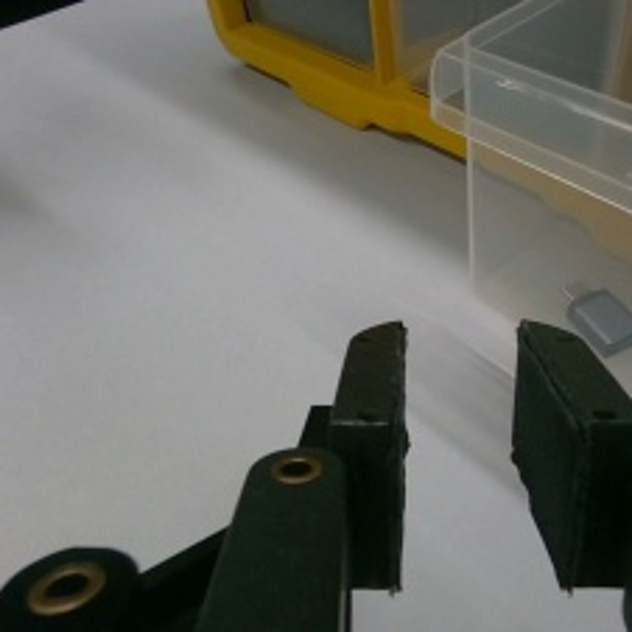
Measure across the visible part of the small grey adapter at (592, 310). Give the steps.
Real size: about 2.3 cm
Endpoints: (569, 287), (628, 346)
Size in pixels = sqrt((628 - 569)^2 + (346 - 287)^2) = 83 px
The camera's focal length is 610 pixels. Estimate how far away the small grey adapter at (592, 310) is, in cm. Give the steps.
Distance from the camera = focal length * real size / size in pixels = 610 * 2.3 / 83 = 16.9 cm
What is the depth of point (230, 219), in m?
0.268
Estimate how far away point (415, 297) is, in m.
0.227
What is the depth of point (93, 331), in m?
0.228
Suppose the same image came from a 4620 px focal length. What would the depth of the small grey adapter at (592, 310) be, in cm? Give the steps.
Distance from the camera = focal length * real size / size in pixels = 4620 * 2.3 / 83 = 128.0 cm
